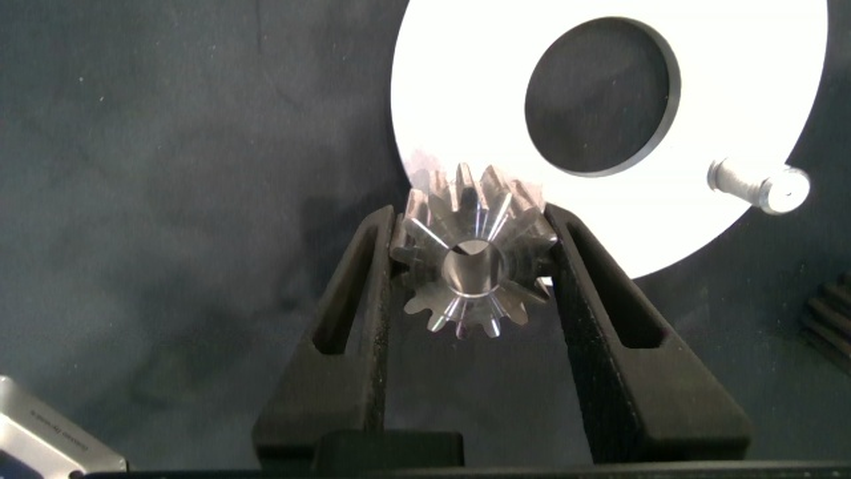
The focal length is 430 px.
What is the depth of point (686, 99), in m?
0.14
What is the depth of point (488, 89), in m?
0.14
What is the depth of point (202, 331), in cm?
18.6
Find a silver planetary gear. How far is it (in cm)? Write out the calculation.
Pixel: (474, 272)
Endpoints: (393, 242), (543, 260)
Size in the image = √((543 − 393)² + (260 − 242)²) = 151 px
True size ≈ 3.7 cm
Depth = focal length × true size / size in the image = 430 × 3.7 / 151 = 10.5 cm
